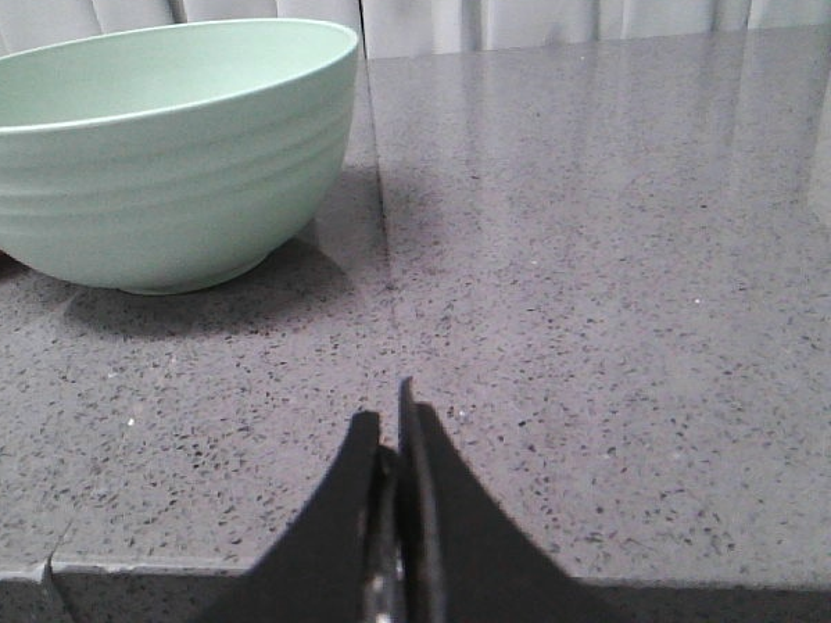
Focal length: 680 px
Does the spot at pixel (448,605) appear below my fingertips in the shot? yes
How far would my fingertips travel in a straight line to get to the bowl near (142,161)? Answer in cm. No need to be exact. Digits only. 16
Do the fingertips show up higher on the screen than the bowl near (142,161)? no
